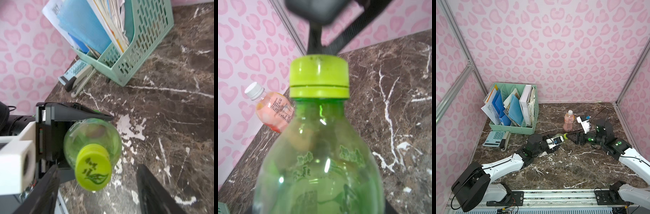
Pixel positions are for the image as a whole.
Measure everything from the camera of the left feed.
viewer distance to the yellow-green cap located at [93, 171] ... 101 millimeters.
